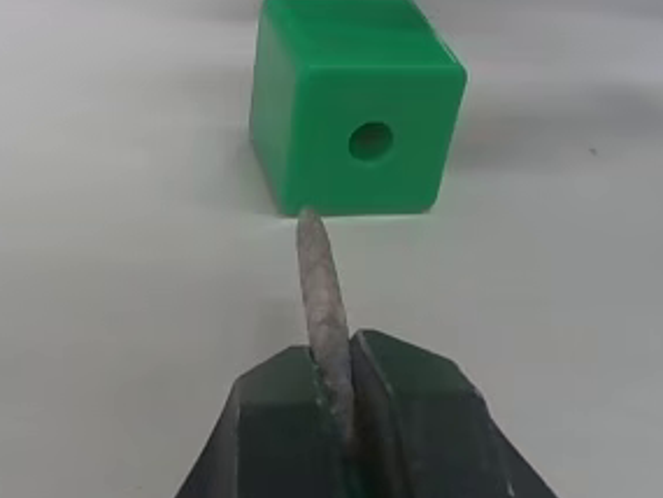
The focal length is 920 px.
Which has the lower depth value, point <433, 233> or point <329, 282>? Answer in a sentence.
Of point <433, 233> and point <329, 282>, the one in front from the camera's view is point <329, 282>.
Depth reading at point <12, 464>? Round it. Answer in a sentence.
The distance between the lens and point <12, 464> is 4 inches.
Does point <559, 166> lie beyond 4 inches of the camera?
yes
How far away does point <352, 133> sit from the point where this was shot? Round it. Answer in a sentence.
The distance from the camera to point <352, 133> is 6 inches.
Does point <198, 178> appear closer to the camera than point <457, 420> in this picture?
no
